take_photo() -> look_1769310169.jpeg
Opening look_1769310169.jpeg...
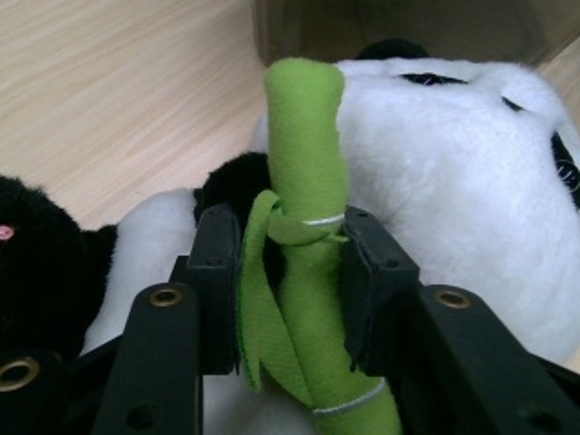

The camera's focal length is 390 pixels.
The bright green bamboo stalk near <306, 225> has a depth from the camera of 87 millimetres.
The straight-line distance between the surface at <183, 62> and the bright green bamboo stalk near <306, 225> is 211 millimetres.
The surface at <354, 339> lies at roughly 82 millimetres from the camera.
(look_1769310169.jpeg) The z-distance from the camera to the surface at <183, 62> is 254 millimetres.
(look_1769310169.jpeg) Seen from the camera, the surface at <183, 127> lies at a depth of 236 millimetres.
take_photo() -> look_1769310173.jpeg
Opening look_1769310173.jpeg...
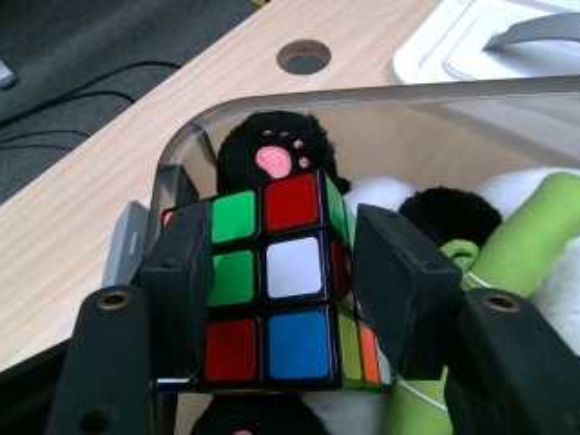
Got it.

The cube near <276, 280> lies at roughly 97 millimetres from the camera.
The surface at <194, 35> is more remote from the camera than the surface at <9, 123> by 188 millimetres.
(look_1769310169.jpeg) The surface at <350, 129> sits 101 millimetres from the camera.
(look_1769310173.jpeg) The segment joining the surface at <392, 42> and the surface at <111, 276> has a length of 333 millimetres.
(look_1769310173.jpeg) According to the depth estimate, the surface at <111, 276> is 144 millimetres from the camera.
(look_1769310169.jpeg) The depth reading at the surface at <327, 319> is 87 millimetres.
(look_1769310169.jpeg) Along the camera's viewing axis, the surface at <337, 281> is 90 millimetres out.
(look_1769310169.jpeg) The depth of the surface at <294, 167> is 87 millimetres.
